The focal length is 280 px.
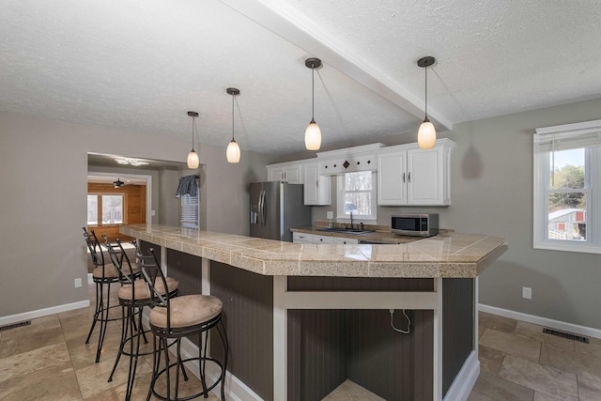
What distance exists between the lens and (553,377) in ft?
7.11

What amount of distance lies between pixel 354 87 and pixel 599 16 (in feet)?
5.03

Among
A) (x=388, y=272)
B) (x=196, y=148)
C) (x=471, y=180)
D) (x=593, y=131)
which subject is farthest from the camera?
(x=196, y=148)

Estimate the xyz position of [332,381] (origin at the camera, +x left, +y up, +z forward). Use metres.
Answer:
(-0.22, -1.23, 1.90)

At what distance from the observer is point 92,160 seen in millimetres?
4957

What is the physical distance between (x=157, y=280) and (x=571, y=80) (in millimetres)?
3842

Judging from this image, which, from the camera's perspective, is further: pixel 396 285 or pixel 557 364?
pixel 557 364

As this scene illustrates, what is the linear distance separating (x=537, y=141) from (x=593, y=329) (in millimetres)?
1992

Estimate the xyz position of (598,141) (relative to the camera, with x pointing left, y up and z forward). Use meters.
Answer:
(-2.92, 0.58, 2.74)

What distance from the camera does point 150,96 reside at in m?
2.69

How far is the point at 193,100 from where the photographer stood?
9.25 feet

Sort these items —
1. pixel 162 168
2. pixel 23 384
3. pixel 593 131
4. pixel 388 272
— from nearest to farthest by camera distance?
pixel 388 272, pixel 23 384, pixel 593 131, pixel 162 168

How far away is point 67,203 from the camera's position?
358cm

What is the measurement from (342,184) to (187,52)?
3.40 metres

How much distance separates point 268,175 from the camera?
5.78 metres

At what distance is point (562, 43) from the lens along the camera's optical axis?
6.02 feet

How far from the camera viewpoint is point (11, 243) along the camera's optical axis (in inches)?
127

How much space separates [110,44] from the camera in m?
1.82

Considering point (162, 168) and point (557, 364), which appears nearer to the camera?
point (557, 364)

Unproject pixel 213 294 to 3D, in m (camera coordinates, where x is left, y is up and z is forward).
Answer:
(0.64, -0.69, 2.07)

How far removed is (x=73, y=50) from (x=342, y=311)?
2.54 metres

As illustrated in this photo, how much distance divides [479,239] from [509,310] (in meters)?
1.96

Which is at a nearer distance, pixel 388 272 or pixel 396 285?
pixel 388 272
